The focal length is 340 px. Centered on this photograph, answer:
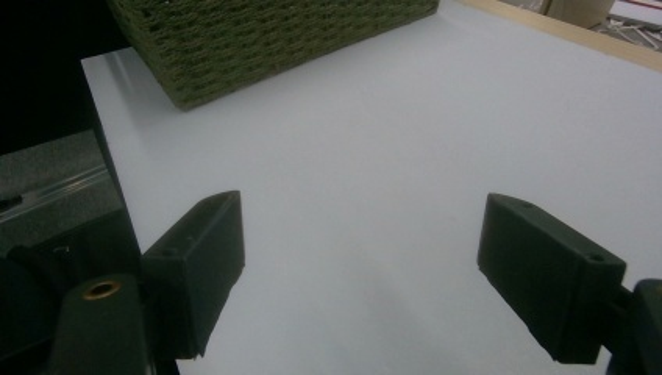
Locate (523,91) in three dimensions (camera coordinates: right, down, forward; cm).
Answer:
(19.3, -9.6, 33.7)

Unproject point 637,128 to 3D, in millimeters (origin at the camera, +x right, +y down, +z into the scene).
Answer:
(264, -50, 290)

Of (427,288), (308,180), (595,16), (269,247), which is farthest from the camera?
(595,16)

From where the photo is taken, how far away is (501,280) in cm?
9.1

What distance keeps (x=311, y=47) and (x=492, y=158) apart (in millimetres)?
239

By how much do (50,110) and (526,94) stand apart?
1414 millimetres

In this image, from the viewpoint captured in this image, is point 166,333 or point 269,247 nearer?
point 166,333

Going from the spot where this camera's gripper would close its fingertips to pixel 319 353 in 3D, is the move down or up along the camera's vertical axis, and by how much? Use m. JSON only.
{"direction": "down", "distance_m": 0.084}

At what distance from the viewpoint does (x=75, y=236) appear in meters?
0.352

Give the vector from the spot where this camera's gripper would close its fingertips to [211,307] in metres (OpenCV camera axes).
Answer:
(-0.036, 0.021, -0.034)

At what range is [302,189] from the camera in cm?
26.6

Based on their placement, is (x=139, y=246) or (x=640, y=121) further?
(x=640, y=121)

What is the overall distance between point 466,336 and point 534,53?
34.6cm

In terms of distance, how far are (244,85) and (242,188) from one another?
15.1cm

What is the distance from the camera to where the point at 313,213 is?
9.86 inches

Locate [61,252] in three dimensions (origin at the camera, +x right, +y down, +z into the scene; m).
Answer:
(-0.258, 0.062, 0.324)

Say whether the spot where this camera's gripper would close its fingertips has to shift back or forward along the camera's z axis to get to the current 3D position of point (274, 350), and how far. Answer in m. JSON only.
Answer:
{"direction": "forward", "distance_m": 0.075}

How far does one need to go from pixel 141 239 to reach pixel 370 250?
164 millimetres

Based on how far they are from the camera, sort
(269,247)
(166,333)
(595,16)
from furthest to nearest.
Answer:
(595,16) > (269,247) > (166,333)

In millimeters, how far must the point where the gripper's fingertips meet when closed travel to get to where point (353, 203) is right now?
142

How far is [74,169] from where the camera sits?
122.5 cm

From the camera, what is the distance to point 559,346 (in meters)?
0.072

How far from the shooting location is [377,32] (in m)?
0.436

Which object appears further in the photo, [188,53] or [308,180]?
[188,53]

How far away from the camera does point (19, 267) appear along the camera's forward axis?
0.287 m

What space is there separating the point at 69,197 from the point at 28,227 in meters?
0.137

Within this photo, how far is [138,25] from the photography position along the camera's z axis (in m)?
0.301
